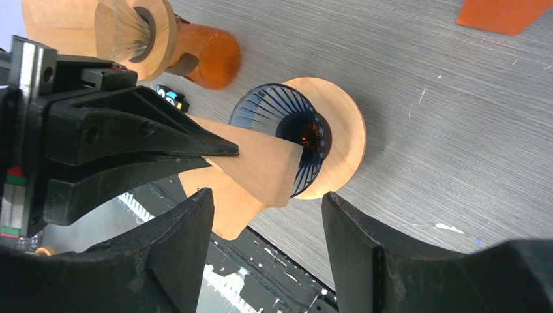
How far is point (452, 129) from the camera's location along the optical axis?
299 millimetres

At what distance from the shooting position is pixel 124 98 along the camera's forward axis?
157mm

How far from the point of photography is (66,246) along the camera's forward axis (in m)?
0.682

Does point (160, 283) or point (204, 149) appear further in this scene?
point (204, 149)

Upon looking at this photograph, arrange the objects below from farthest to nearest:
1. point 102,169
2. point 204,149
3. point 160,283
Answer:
point 204,149, point 102,169, point 160,283

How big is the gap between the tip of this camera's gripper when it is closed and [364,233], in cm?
7.1

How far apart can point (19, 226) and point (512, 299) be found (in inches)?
6.05

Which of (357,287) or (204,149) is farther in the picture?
(204,149)

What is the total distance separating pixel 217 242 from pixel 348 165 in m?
0.290

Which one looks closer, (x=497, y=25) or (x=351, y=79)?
(x=497, y=25)

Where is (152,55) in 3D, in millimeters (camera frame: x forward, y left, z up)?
(300, 129, 112)

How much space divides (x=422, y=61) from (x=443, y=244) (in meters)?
0.204

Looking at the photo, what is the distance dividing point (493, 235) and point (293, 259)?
0.239m

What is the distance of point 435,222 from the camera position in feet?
1.029

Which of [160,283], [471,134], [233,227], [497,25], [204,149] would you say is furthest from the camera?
[471,134]

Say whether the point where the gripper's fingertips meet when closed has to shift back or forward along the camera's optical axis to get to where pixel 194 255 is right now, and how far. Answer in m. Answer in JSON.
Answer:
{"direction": "back", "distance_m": 0.038}

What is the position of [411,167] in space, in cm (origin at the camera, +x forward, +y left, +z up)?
(32.1, -15.8, -0.9)

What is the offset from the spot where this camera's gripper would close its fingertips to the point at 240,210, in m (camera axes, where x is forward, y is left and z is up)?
(0.048, 0.020, -0.017)

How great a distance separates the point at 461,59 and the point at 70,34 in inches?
14.96

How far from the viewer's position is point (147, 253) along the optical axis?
0.228 ft

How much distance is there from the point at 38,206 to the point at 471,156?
0.354 metres

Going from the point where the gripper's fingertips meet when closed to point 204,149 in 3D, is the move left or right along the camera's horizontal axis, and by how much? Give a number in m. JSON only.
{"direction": "left", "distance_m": 0.041}

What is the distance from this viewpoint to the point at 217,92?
44.1 cm

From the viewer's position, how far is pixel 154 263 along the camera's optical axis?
0.073 meters

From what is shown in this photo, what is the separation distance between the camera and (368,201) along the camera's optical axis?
1.134 ft

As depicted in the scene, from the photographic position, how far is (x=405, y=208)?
0.327 metres

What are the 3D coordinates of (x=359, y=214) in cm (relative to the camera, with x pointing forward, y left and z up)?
(10.5, -3.2, -2.0)
